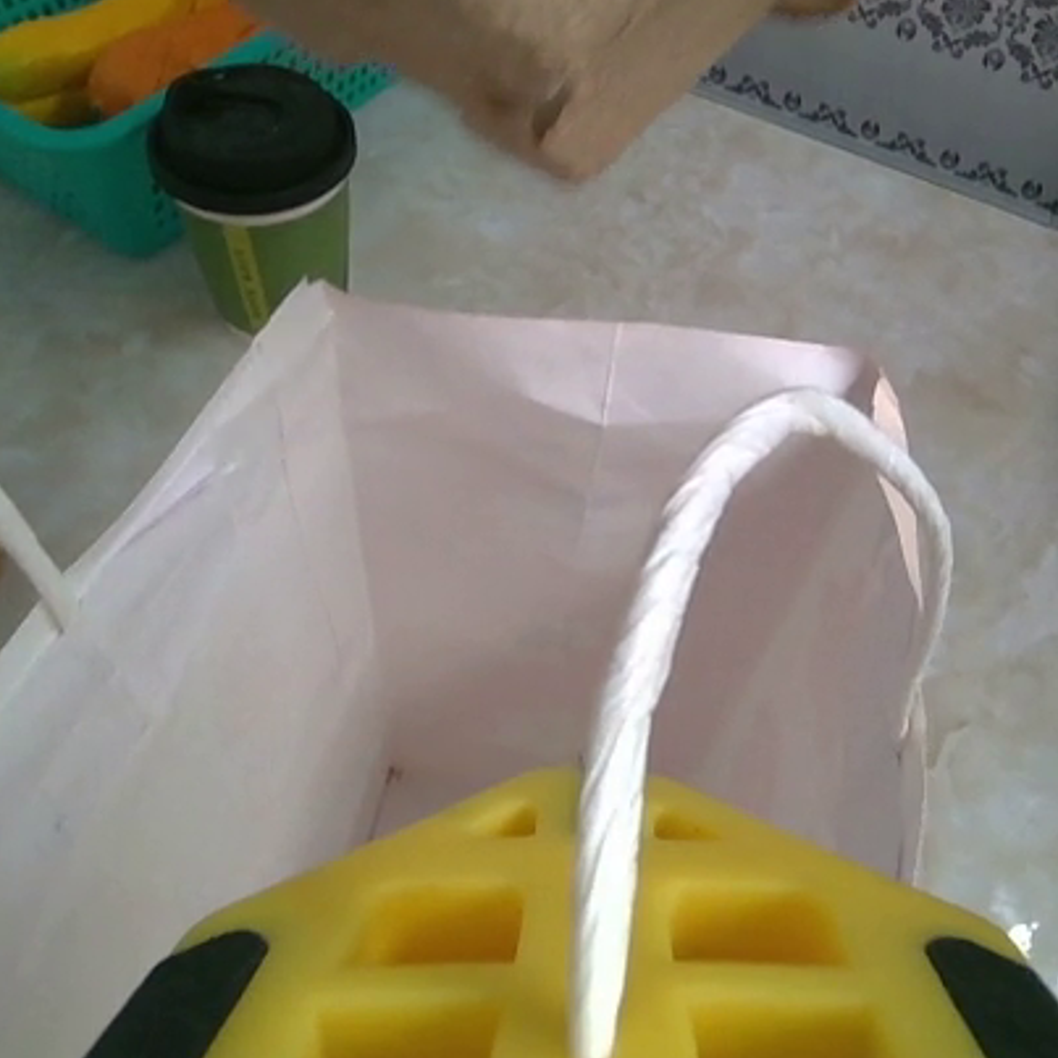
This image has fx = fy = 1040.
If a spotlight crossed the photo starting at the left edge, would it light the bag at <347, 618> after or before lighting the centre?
before
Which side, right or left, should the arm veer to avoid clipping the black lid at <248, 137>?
right
